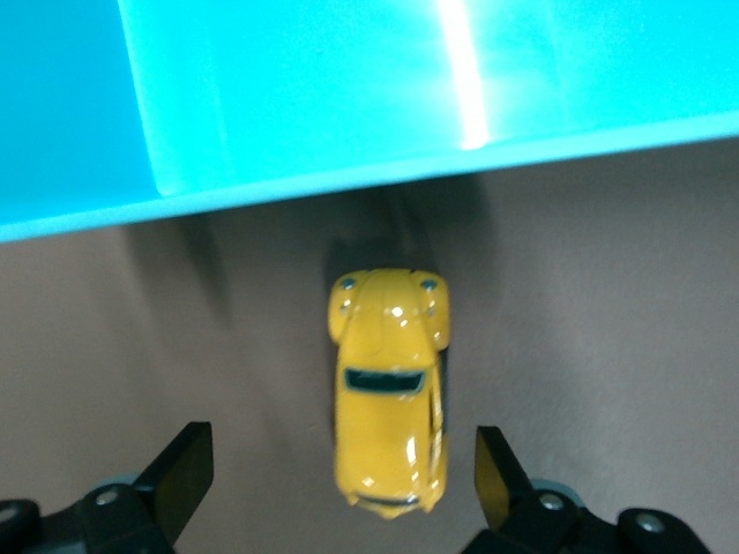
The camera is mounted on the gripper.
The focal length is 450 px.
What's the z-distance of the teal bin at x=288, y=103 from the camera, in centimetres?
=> approximately 18.5 cm
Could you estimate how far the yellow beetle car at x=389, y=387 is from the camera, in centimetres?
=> approximately 16.6 cm
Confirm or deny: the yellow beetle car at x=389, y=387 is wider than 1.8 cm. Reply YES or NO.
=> YES
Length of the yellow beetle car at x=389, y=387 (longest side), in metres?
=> approximately 0.100 m
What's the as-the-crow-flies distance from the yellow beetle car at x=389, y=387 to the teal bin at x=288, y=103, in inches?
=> approximately 4.8 in
